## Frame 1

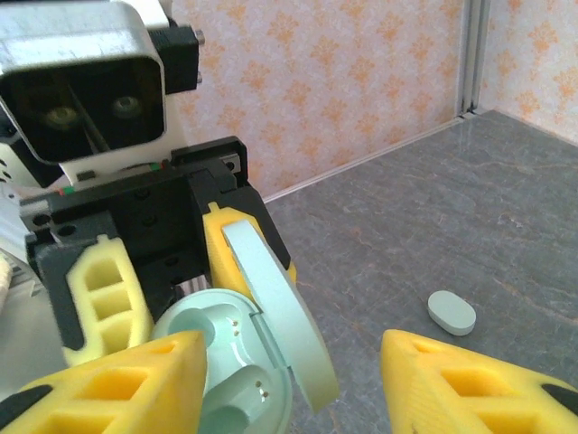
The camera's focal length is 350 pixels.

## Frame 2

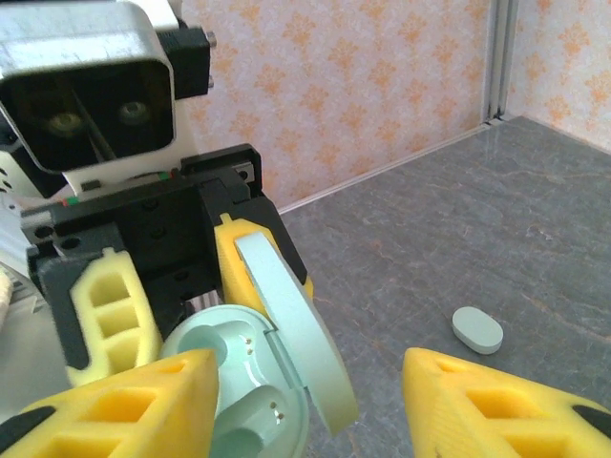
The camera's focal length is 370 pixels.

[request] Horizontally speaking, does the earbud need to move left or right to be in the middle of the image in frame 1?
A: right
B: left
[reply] B
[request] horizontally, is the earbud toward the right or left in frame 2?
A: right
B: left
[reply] A
